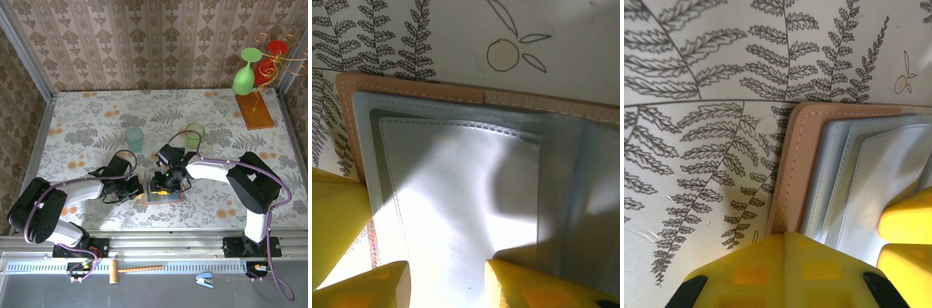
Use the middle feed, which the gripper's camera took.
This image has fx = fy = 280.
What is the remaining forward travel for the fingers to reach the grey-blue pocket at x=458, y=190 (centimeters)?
0.7 cm
